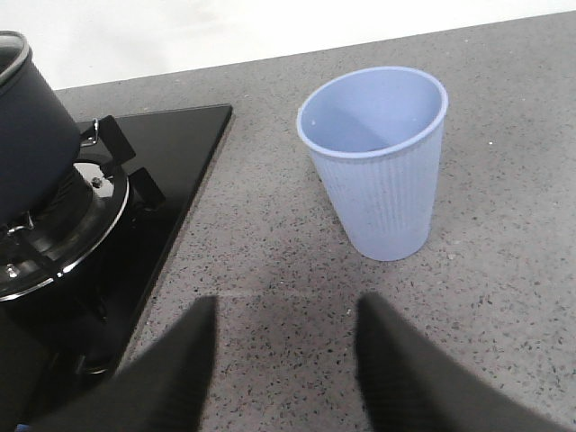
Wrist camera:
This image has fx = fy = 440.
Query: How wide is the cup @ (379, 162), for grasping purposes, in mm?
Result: roughly 73mm
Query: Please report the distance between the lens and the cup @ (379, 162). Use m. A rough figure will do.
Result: roughly 0.22m
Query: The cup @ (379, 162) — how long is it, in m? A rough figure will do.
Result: roughly 0.12m
